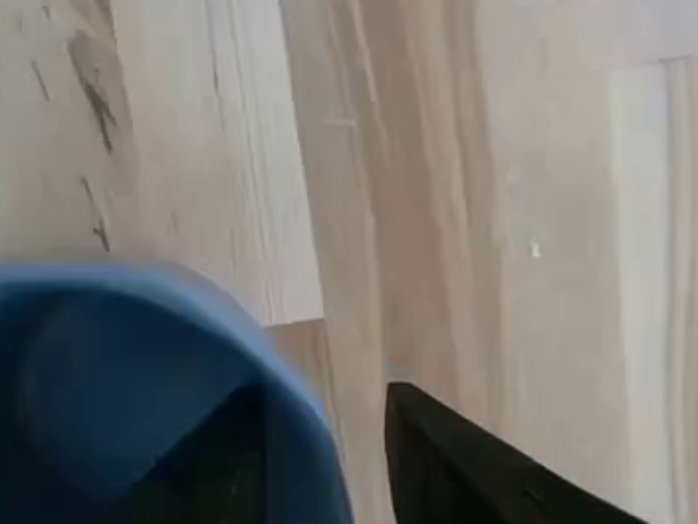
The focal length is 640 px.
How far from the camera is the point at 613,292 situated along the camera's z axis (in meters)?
0.201

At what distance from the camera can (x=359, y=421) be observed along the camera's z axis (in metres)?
0.190

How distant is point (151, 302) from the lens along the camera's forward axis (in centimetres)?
17.2

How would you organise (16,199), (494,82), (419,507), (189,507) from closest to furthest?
(189,507) → (419,507) → (16,199) → (494,82)

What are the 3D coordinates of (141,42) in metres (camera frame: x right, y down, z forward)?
(-0.055, -0.058, 0.169)

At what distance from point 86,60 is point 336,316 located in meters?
0.098

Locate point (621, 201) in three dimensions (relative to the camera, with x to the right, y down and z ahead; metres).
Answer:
(0.078, -0.017, 0.198)

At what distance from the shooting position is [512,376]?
0.648ft

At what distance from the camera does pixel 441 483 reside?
81mm

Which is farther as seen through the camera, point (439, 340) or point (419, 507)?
point (439, 340)

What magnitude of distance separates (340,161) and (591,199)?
0.074 meters

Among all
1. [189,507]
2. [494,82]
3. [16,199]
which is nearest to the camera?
[189,507]

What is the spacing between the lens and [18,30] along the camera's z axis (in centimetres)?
16.3

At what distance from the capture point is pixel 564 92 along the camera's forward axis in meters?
0.192

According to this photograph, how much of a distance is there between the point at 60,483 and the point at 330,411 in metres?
0.080

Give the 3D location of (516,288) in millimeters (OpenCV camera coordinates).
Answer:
(48, 8, 195)

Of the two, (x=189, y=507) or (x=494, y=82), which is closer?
(x=189, y=507)

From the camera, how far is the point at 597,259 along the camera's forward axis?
19.9cm

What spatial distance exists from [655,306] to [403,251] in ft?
0.260

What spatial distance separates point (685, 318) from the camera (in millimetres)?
206

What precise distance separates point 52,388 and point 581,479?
0.162 meters

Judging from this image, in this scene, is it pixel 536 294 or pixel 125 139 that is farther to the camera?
pixel 536 294

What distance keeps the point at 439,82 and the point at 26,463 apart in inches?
6.06
